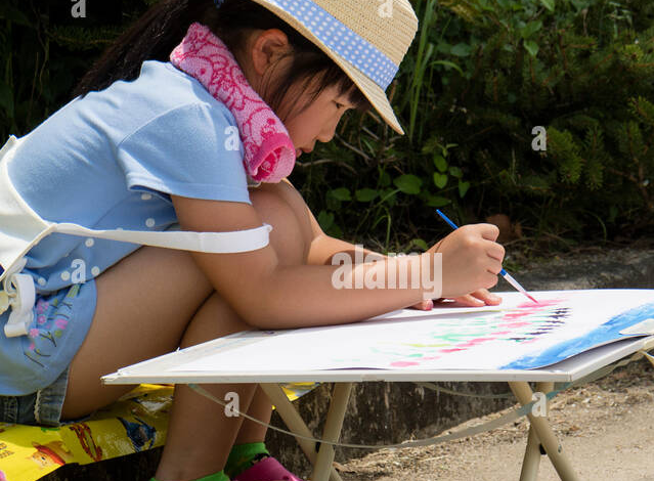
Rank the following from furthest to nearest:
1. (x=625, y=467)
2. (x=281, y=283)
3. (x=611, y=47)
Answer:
1. (x=611, y=47)
2. (x=625, y=467)
3. (x=281, y=283)

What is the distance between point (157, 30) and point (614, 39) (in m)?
1.79

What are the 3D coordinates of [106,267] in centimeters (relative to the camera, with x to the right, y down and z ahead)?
(-40, 5, 239)

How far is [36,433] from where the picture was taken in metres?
2.39

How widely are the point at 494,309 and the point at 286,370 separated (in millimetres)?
679

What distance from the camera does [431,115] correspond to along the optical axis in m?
4.18

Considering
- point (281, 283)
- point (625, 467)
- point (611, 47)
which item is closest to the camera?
point (281, 283)

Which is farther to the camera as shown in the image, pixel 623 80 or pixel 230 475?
pixel 623 80

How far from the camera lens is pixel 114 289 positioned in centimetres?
235

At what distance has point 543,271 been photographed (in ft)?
12.7

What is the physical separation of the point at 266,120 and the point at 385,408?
115 centimetres

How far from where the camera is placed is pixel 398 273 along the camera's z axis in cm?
231

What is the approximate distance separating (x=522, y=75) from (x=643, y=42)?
369 mm

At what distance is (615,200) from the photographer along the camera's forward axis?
4041 millimetres

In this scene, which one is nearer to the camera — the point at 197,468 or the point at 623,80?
the point at 197,468

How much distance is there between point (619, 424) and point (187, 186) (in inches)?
61.4

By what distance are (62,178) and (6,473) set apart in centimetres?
52

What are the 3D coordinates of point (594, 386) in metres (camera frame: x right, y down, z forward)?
(0.76, 0.42, 3.67)

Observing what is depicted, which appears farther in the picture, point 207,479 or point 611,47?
point 611,47

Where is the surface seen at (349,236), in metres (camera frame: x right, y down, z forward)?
(0.07, -0.01, 4.08)

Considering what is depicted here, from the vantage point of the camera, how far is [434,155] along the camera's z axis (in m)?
4.11

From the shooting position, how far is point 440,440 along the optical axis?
1987 mm

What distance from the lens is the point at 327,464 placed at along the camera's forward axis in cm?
231
